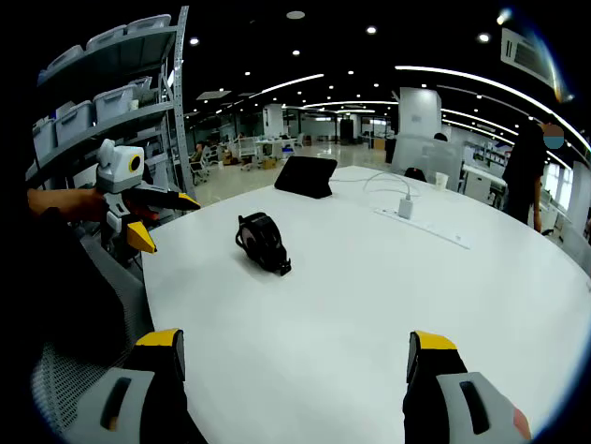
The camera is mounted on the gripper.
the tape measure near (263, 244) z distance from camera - 12.3 inches
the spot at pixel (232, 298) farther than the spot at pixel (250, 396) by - 5.3 inches
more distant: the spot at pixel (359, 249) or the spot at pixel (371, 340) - the spot at pixel (359, 249)
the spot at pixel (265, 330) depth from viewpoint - 8.7 inches
